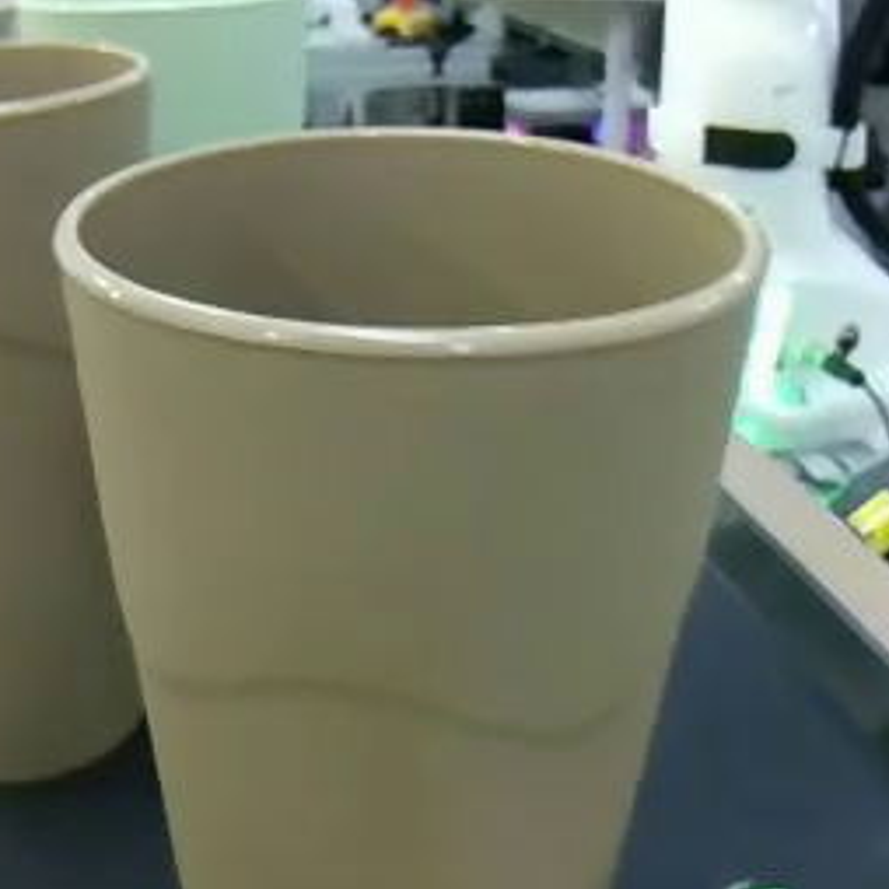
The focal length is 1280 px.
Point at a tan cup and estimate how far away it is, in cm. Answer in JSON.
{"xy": [407, 376], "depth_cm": 11.9}
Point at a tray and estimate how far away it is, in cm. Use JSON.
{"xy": [827, 782], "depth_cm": 28.7}
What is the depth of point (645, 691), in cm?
15.9
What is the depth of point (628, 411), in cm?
12.6
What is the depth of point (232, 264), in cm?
18.7
